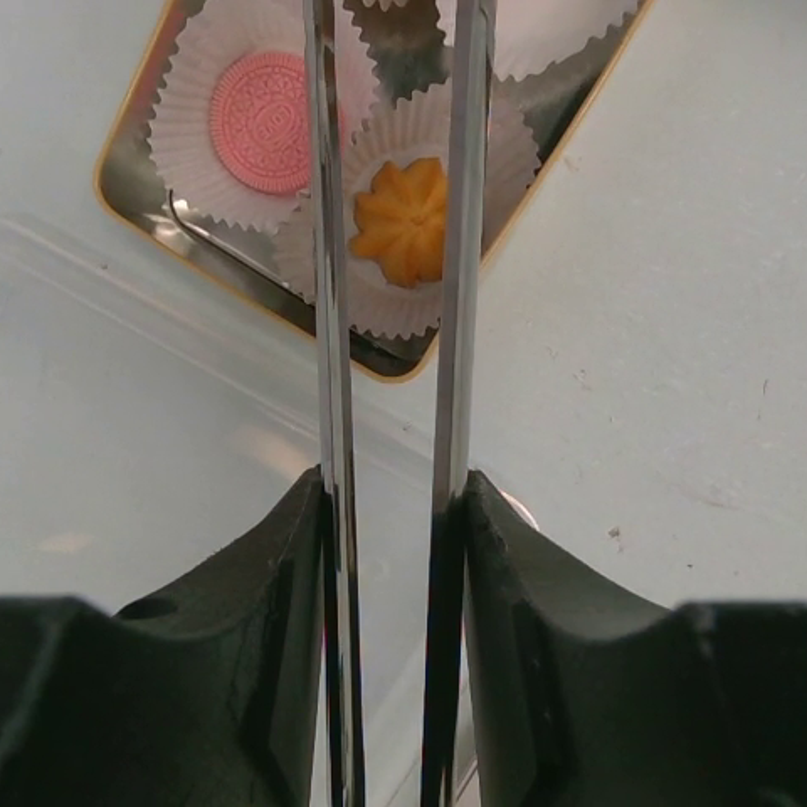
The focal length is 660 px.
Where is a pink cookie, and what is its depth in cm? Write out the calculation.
Location: (258, 121)
Edges: (259, 52), (259, 190)
Size in the image = 190 − 52 = 138 px
Actual size ≈ 4.2 cm
Depth = focal length × actual size ÷ size in the image = 660 × 4.2 ÷ 138 = 20.1 cm
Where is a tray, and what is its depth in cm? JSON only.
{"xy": [404, 37], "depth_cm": 19.8}
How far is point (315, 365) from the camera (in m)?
0.247
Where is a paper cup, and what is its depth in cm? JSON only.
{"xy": [404, 133], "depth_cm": 20.6}
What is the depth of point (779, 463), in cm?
23.3
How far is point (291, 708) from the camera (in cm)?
9.7
